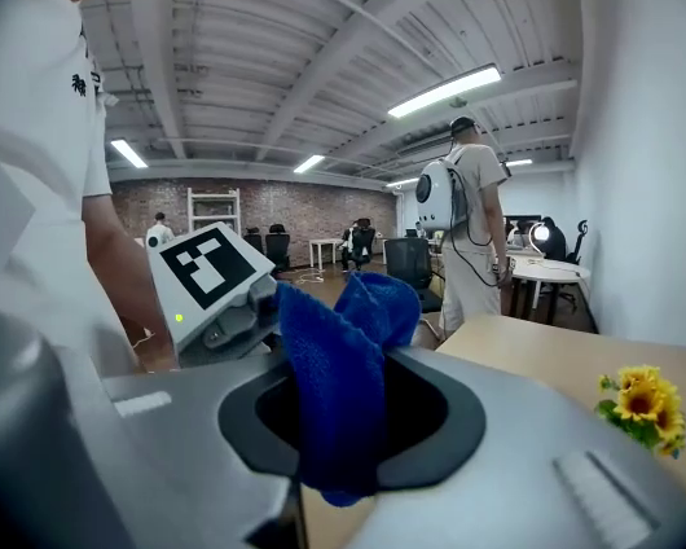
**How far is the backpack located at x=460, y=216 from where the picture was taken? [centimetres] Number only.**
83.5

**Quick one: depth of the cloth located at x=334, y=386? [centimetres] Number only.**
8.0

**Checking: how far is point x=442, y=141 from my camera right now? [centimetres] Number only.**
270.4

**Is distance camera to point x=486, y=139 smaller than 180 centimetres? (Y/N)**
N

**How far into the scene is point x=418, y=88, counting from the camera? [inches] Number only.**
67.7

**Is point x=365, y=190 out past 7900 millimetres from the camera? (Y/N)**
N

